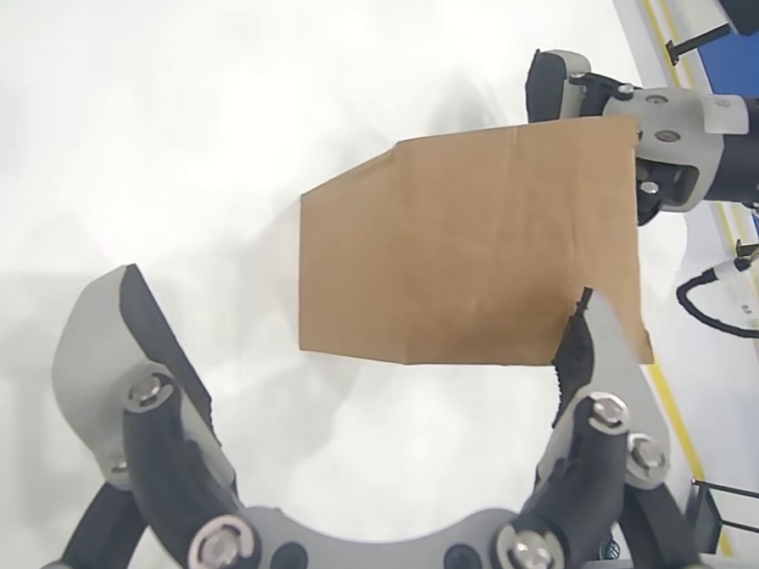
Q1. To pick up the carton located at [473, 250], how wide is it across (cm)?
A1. Approximately 7.4 cm.

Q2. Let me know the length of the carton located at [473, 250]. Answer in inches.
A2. Approximately 5.3 in.

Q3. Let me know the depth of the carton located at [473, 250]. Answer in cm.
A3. Approximately 12.6 cm.

